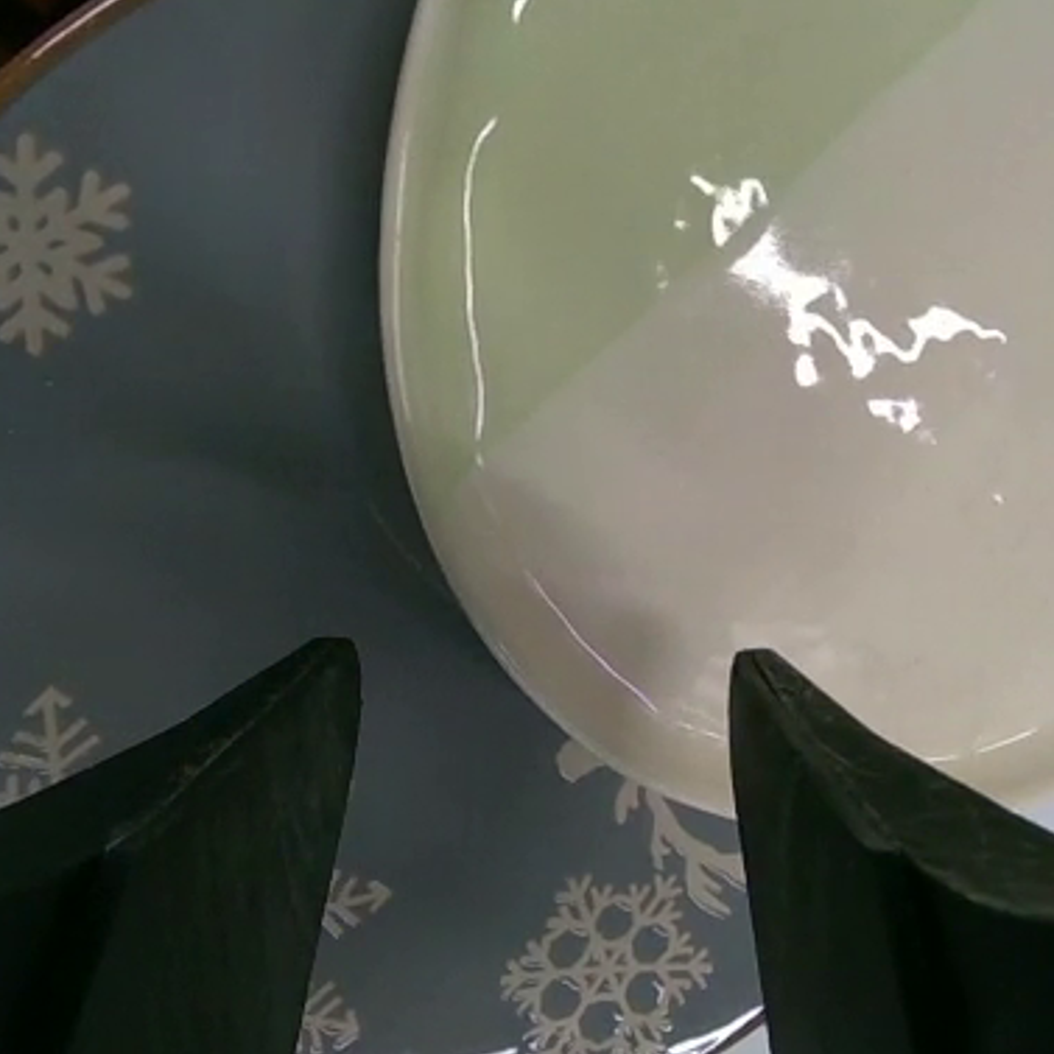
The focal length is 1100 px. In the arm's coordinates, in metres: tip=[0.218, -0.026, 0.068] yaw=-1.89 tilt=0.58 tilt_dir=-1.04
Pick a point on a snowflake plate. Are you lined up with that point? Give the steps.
Snowflake plate: pixel (118, 496)
Going straight down, the gripper lands at: (510, 629)
Offset right in the picture ≈ -0.048 m
Offset up in the picture ≈ 0.021 m
Picture right, in the arm's axes = (cos(yaw), sin(yaw)) = (cos(-1.89), sin(-1.89)) = (-0.314, -0.949)
Picture up, in the arm's axes = (-sin(yaw), cos(yaw)) = (0.949, -0.314)
Move = offset right × picture right + offset up × picture up = -0.048 × (-0.314, -0.949) + 0.021 × (0.949, -0.314) = (0.035, 0.039) m
Goal = tip + move = (0.218, -0.026) + (0.035, 0.039) = (0.253, 0.013) m
Distance to move = √(0.035² + 0.039²) = 0.052 m
Lined up (within 0.02 m)? 0.052 ≥ 0.02, so no
